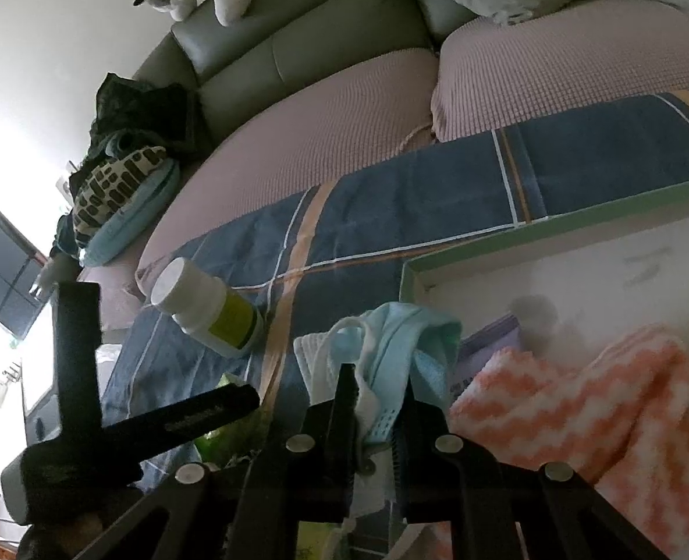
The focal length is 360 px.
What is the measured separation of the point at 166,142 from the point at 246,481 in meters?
1.157

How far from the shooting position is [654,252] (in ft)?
0.514

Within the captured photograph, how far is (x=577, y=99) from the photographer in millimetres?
295

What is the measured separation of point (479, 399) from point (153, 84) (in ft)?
4.692

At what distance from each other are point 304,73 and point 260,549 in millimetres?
986

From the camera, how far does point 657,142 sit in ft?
0.636

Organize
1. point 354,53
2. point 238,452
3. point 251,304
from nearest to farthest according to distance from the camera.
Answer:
point 238,452
point 251,304
point 354,53

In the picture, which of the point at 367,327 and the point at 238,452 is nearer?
the point at 367,327

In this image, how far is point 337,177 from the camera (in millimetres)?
454

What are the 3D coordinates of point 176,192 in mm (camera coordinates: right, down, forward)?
(-507, -259, 973)

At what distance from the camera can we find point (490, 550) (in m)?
0.044

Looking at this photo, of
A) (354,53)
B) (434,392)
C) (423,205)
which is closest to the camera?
(434,392)

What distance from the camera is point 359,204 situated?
1.140 ft

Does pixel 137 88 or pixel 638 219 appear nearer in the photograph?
pixel 638 219

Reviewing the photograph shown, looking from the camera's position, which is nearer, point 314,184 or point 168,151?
point 314,184

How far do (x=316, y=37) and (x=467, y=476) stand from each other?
3.249ft

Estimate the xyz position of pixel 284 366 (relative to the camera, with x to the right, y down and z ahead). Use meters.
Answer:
(-0.048, 0.068, 0.276)

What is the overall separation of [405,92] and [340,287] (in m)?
0.430

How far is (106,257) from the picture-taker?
88.4 cm

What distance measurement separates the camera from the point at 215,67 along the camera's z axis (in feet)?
3.222

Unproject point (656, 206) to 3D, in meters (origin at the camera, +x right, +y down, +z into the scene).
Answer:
(0.189, -0.046, 0.153)

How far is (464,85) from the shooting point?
43.8cm

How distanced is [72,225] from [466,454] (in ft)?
5.163
